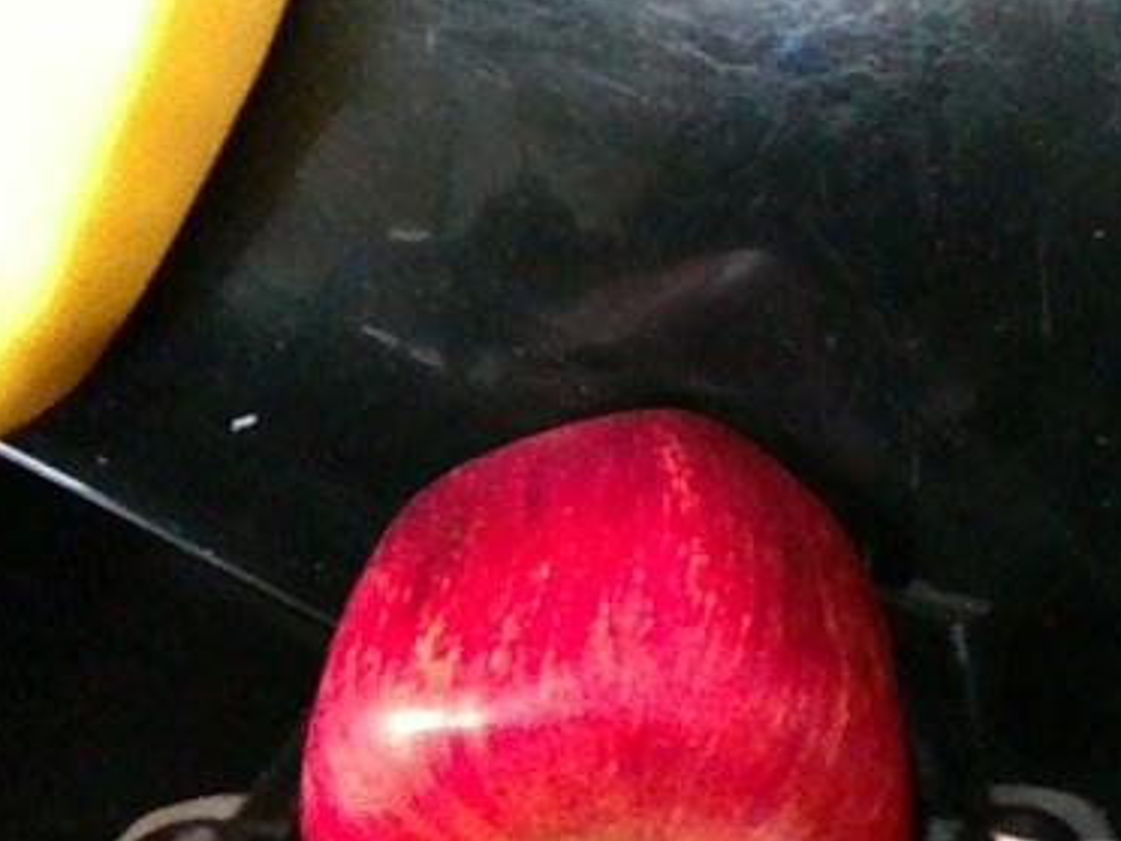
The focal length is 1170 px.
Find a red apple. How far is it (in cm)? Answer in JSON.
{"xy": [610, 700], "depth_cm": 11.0}
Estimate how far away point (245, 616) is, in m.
0.176
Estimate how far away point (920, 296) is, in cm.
15.6
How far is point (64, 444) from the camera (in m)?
0.176
